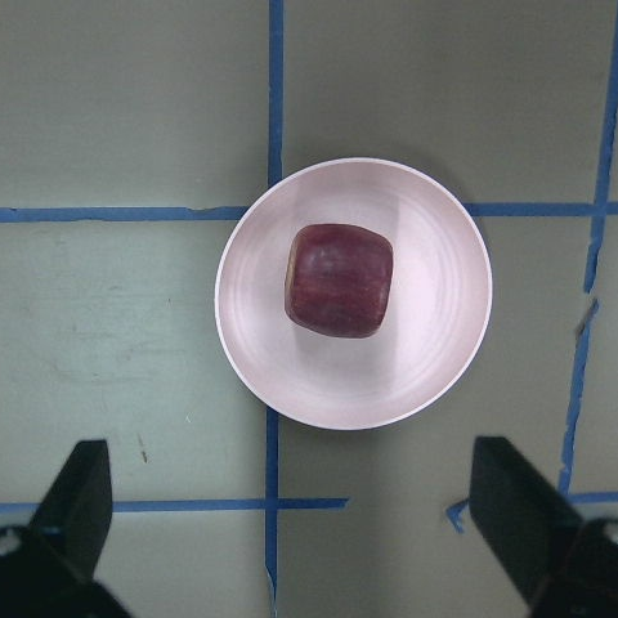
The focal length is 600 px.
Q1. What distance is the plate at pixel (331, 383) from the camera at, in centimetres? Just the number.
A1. 45.5

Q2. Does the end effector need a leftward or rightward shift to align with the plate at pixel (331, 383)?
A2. right

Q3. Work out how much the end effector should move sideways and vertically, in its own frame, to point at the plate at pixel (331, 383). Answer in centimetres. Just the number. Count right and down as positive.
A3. [4.6, 7.9]

